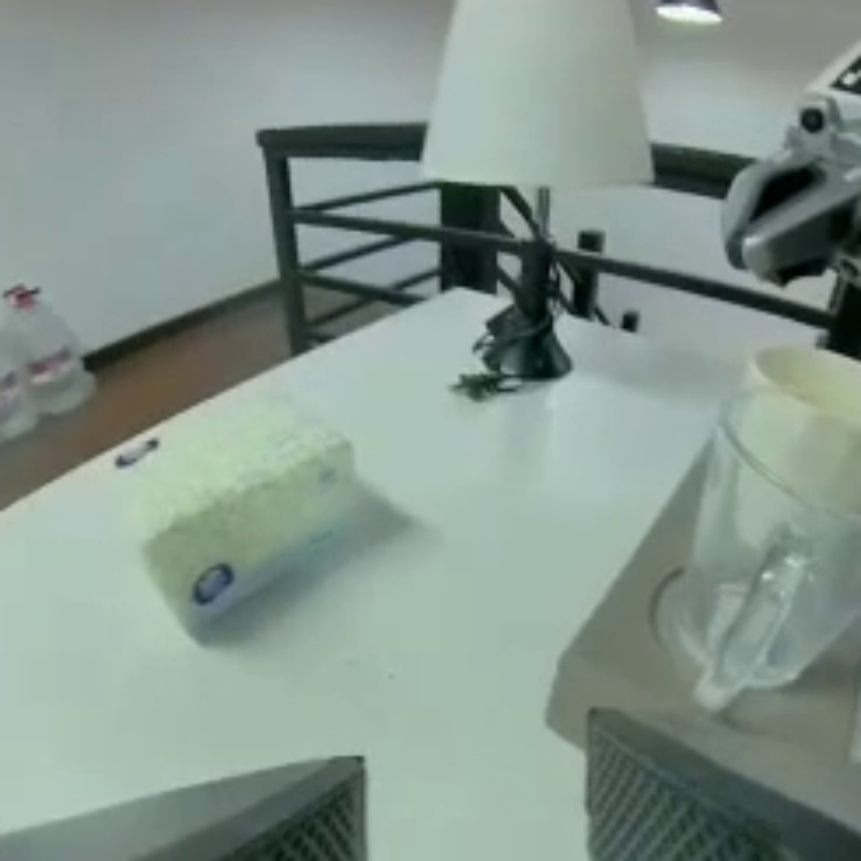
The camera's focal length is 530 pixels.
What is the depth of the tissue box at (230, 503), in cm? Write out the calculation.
Actual span ≈ 12.6 cm
Edges: (142, 548), (349, 444)
Span in the image = √((349 - 142)² + (548 - 444)²) = 232 px
Distance = focal length · actual span / span in the image = 530 · 12.6 / 232 = 28.8 cm
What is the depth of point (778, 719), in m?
0.18
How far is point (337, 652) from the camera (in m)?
0.28
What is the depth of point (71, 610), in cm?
28.4
